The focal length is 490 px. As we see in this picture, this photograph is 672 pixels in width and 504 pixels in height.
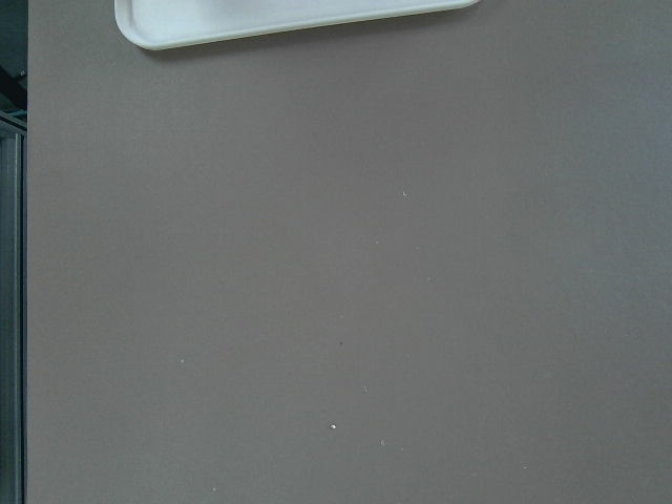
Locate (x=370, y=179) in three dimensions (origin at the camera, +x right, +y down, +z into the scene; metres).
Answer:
(0.026, -0.058, 0.373)

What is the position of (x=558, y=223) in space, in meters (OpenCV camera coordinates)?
(0.162, -0.023, 0.356)

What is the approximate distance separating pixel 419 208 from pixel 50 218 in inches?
11.68

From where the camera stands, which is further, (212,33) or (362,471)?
(212,33)

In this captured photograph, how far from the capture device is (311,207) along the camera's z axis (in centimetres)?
37.6

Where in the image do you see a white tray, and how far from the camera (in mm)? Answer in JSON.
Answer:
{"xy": [295, 16], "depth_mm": 385}

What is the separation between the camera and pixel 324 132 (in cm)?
38.0

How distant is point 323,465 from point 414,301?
137mm

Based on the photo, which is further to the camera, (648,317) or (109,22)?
(109,22)

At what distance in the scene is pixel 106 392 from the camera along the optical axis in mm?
380

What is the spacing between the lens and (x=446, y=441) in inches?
13.81

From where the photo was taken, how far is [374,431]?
35.7 cm

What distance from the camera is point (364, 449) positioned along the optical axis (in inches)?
14.02

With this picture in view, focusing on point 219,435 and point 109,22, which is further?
point 109,22

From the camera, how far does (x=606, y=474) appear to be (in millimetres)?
338

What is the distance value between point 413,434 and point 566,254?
6.73 inches

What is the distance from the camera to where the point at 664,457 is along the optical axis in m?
0.335

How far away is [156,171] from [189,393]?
176 millimetres
